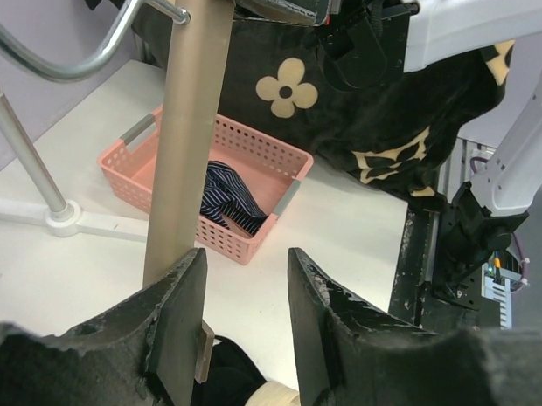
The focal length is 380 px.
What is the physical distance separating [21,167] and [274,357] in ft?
1.820

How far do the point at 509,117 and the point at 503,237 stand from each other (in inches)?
14.19

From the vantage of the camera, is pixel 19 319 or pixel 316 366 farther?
pixel 19 319

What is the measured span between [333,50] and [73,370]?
0.268m

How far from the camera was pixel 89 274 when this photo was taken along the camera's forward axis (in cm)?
54.4

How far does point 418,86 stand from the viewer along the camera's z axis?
0.562 m

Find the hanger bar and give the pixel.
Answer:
(182, 144)

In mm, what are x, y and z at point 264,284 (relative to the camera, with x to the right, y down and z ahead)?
(-11, 122, 569)

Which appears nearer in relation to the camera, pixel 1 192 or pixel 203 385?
pixel 203 385

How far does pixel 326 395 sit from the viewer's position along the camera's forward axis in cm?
6.8

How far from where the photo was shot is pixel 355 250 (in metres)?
0.627

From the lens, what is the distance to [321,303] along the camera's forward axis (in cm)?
9.1

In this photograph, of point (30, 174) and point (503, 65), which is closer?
point (30, 174)

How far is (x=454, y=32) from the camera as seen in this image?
291mm

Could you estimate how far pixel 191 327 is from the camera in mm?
116

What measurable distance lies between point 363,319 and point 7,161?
30.18 inches

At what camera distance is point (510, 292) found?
606mm

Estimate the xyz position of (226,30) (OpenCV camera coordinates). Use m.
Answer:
(-0.014, -0.054, 0.117)
